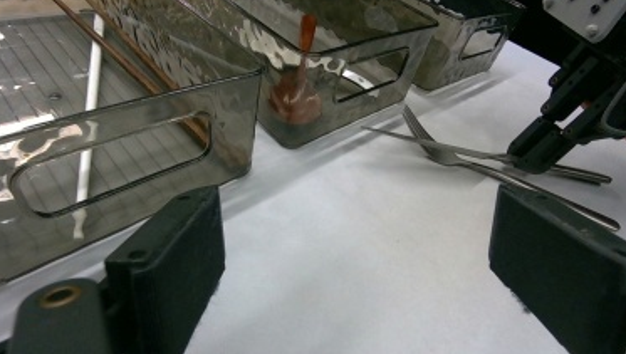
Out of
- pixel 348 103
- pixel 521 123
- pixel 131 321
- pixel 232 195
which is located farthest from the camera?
pixel 521 123

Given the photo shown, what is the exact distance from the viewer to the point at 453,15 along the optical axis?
1.024 ft

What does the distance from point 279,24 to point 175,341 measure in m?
0.404

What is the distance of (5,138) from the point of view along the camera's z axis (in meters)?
0.129

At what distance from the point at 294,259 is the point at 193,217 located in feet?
0.421

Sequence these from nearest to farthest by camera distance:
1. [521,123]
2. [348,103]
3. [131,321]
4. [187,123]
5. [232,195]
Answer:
[131,321] < [232,195] < [187,123] < [348,103] < [521,123]

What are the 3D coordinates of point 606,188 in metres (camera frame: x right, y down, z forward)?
(0.261, 0.010, 0.309)

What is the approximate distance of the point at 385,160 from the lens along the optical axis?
0.920 feet

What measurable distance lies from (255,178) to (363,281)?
0.313 ft

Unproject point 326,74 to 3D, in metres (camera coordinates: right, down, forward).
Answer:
(0.009, -0.066, 0.236)

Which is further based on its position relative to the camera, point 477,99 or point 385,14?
point 477,99

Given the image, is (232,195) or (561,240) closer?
(561,240)

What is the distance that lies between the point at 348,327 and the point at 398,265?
0.168 ft

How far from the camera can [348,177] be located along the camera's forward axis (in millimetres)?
259

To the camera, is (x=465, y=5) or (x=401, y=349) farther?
(x=465, y=5)

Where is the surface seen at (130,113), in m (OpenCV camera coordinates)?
(-0.076, -0.027, 0.155)

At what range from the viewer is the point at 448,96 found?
37.3 cm

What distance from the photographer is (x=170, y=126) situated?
0.845 ft

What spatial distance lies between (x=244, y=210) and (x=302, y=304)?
6.8 centimetres

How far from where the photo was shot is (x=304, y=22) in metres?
0.368

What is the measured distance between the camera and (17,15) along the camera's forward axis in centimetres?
32.2

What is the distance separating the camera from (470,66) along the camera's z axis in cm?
38.9

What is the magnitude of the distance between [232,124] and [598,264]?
0.173 m
